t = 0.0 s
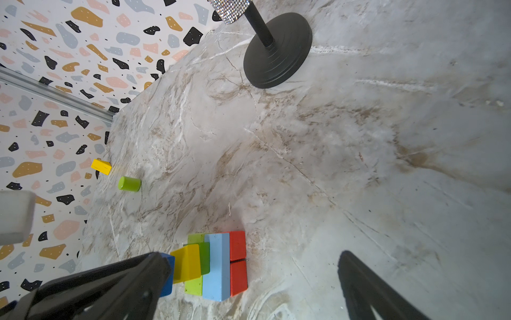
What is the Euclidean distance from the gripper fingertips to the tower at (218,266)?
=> 117mm.
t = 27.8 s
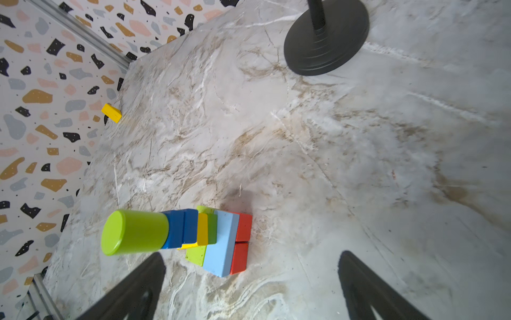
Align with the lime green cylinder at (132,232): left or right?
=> Left.
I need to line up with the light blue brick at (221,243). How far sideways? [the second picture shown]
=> 31mm left.
